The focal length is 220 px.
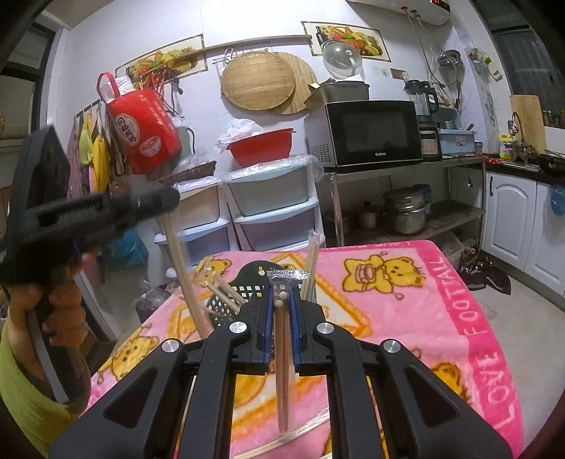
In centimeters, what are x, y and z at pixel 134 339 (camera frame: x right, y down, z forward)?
(-37.3, 27.3, 40.9)

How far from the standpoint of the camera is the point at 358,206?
1174 millimetres

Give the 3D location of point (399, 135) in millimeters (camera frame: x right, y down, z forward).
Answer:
(482, -389, 716)

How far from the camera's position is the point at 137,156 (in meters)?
0.796

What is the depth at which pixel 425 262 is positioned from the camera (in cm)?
48.5

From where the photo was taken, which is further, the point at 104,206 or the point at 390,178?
the point at 390,178

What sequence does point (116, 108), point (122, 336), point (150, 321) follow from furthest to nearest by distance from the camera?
point (122, 336)
point (116, 108)
point (150, 321)

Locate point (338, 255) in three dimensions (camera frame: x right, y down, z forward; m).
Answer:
(0.177, 0.073, 0.644)

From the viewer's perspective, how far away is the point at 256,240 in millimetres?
882

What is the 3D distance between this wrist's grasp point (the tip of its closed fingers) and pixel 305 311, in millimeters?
37

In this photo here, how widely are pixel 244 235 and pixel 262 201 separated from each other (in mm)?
170

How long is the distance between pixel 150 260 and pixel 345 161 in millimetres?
1180

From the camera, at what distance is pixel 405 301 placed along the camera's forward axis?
1.259 ft

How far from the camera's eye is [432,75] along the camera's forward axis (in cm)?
101.8

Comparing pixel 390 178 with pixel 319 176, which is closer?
pixel 319 176

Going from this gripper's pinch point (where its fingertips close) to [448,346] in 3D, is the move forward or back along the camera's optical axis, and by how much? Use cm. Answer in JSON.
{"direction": "forward", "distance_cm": 10.6}

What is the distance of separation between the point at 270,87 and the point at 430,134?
2.779ft

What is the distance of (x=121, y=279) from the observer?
3.518ft

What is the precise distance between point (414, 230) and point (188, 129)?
125.6 cm

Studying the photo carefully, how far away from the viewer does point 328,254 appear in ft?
2.195

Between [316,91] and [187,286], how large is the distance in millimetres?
904

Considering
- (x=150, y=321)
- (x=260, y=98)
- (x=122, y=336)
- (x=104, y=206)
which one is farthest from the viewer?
(x=122, y=336)

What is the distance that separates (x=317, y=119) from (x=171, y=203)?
0.877 meters

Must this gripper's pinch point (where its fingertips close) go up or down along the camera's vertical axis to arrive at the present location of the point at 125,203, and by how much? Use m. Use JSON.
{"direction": "up", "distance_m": 0.056}

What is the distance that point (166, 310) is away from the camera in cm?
52.3

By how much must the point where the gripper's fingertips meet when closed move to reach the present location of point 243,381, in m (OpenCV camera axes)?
(-0.062, 0.211, 0.165)

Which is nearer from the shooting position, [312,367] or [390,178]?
[312,367]
